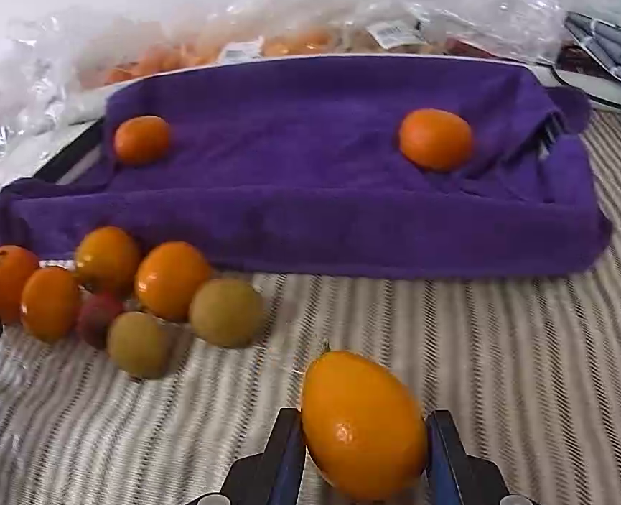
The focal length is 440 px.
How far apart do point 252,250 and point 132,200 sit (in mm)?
67

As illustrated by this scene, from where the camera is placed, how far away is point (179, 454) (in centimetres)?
13.5

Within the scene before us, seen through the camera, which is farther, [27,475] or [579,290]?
[579,290]

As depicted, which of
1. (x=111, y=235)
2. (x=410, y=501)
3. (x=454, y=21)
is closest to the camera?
(x=410, y=501)

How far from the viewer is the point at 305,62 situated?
341 mm

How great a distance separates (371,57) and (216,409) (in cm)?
28.7

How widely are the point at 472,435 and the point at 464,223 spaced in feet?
0.26

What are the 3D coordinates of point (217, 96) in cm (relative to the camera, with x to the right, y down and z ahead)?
(-8.1, -13.4, 35.7)

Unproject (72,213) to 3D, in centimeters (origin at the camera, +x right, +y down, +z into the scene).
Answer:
(-13.0, -2.4, 21.6)

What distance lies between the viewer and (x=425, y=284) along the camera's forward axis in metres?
0.18

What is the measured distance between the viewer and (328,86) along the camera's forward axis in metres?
0.34

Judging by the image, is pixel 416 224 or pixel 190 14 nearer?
pixel 416 224

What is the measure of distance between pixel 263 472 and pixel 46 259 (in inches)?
8.99

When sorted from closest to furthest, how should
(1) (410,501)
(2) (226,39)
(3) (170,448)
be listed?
(1) (410,501) < (3) (170,448) < (2) (226,39)

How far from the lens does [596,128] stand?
0.29 metres

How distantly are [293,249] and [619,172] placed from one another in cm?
21.6

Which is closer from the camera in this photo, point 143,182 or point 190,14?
point 143,182

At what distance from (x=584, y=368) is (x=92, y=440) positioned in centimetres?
18.7

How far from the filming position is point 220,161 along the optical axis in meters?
0.28

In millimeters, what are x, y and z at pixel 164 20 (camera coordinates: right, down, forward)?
(-196, -305, 500)

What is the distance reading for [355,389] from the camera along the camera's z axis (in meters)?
0.10

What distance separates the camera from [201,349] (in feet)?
0.56

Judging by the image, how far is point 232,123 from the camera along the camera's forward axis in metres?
0.33
